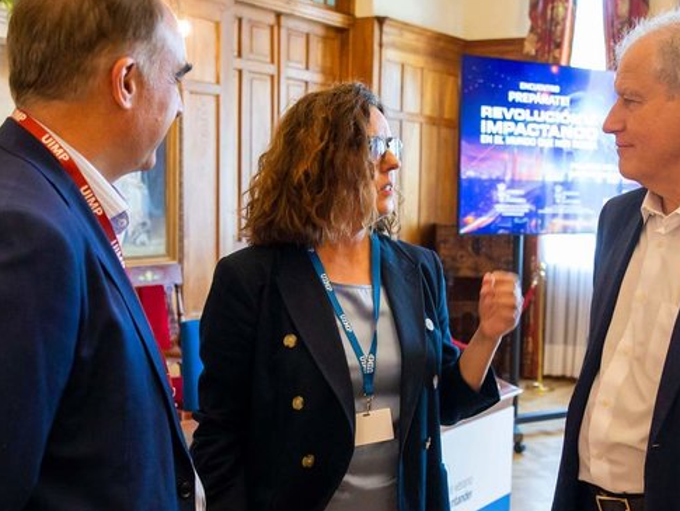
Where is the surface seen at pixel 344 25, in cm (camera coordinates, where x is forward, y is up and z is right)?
(784, 175, 4)

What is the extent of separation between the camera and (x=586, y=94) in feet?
22.1

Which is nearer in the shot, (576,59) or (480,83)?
(480,83)

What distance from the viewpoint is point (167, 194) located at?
241 inches

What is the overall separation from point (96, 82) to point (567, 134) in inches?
228

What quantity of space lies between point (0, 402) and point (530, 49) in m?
7.84

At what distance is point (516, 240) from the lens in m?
7.24

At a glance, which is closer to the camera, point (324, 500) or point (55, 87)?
point (55, 87)

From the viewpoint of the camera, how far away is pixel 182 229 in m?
6.20

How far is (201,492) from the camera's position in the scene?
1740mm

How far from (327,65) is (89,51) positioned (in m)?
6.70

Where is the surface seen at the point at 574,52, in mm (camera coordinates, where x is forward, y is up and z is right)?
(8286, 1653, 1927)

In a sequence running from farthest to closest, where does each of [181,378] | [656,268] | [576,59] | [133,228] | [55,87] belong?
[576,59], [133,228], [181,378], [656,268], [55,87]

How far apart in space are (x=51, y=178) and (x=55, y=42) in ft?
0.54

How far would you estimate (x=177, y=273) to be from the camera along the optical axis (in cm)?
608

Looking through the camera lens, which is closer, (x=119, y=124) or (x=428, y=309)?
(x=119, y=124)

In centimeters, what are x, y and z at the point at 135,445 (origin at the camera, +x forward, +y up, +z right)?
(109, -21, -22)

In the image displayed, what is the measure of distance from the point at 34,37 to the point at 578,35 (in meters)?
7.61

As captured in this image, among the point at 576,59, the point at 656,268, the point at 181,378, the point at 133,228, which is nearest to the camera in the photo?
the point at 656,268

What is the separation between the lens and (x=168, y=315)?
19.1ft

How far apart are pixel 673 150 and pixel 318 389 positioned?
0.71 m

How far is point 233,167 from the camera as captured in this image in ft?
21.9

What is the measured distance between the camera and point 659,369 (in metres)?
1.60
